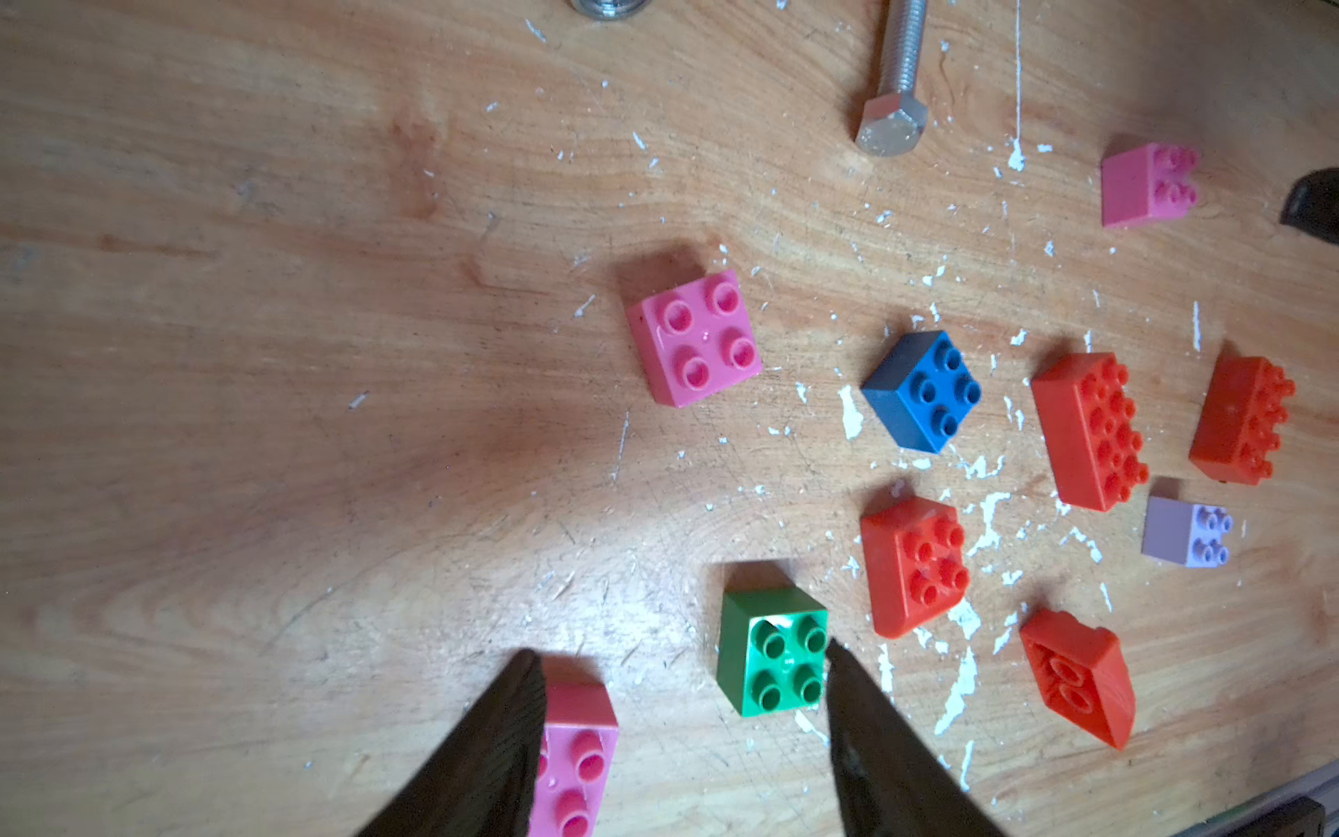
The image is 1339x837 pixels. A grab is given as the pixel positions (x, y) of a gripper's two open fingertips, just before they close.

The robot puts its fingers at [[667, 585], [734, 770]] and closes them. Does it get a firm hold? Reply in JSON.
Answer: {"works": false, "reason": "slips"}

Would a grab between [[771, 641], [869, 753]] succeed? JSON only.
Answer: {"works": false, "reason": "finger_hits_object"}

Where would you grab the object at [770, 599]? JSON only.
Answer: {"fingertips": [[695, 686], [819, 591]]}

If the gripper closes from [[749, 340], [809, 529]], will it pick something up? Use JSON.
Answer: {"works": false, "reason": "finger_hits_object"}

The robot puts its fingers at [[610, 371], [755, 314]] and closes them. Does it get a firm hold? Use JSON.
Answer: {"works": true}

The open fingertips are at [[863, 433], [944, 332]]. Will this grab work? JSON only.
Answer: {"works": true}

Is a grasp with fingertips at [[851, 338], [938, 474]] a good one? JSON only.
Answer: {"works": true}

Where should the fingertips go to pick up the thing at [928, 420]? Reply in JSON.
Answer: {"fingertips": [[829, 415], [976, 367]]}

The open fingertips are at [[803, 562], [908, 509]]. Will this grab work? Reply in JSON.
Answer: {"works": false, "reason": "finger_hits_object"}

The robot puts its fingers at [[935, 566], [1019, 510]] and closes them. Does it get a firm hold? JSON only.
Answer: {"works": false, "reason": "finger_hits_object"}

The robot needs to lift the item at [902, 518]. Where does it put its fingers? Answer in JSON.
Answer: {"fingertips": [[843, 488], [955, 619]]}

